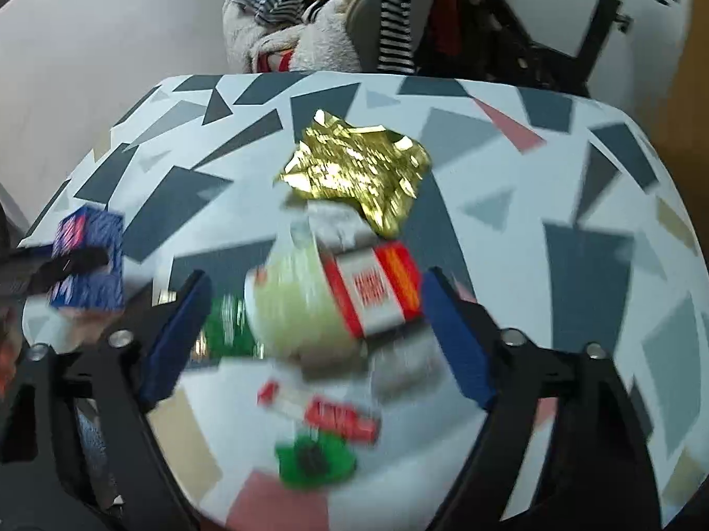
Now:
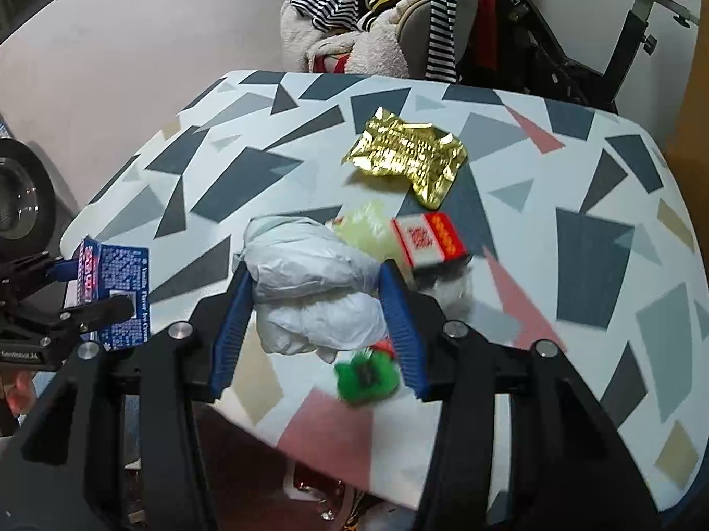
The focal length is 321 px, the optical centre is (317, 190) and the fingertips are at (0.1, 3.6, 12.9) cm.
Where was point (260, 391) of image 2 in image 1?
[196, 469]
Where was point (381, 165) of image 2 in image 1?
[322, 184]
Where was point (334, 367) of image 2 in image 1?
[275, 449]
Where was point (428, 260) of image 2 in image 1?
[383, 318]
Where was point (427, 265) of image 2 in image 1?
[381, 328]
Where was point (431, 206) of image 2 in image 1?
[387, 235]
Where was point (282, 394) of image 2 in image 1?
[220, 473]
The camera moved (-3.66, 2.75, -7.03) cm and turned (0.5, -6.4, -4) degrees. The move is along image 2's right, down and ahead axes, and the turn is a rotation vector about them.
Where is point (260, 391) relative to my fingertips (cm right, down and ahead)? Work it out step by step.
Same point in image 1: (196, 469)
Lens distortion: too large to triangulate
Depth ≈ 23.6 cm
Right of the camera ≈ -4.9 cm
Down from the camera ≈ 17.4 cm
From the fingertips = (right, down, depth) - fingertips = (-4.9, 17.4, 23.6) - (0.1, 3.6, 12.9) = (-5.0, 13.8, 10.7) cm
Would closing now pinch that exact spot? no
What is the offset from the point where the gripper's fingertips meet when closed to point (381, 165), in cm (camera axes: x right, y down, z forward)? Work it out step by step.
Same point in image 1: (322, 184)
Lens distortion: small
Without the rotation = (322, 184) rotated by (-0.5, 6.4, 4) degrees = (358, 188)
Disparity in x = 358 - 381 = -23 px
Pixels from centre = 358 - 317 = 41 px
Depth = (focal length × move right - pixels from centre × move ahead) / disparity = (321 × (-3.66) - 41 × (-7.03)) / (-23) = (-1174.86 - (-288.23)) / (-23) = -886.63 / (-23) = 38.5 cm
Right of the camera ≈ 7.8 cm
Down from the camera ≈ -3.1 cm
From the fingertips = (right, down, depth) - fingertips = (7.8, -3.1, 38.5) - (0.1, 3.6, 12.9) = (7.7, -6.7, 25.6) cm
Would closing now pinch that exact spot? no
